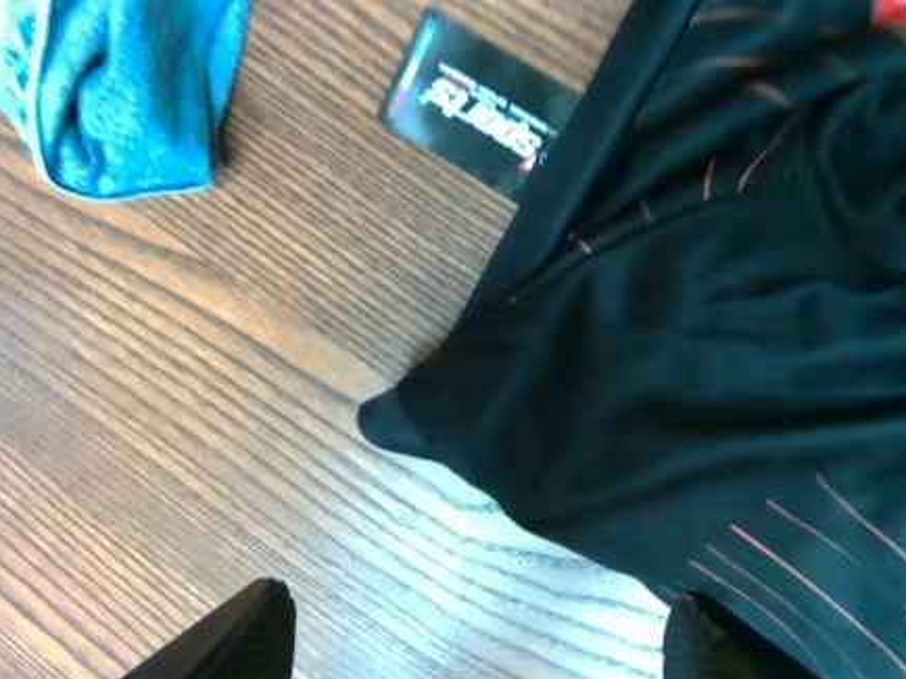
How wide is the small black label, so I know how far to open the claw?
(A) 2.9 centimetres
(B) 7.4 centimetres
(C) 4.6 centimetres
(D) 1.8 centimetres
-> A
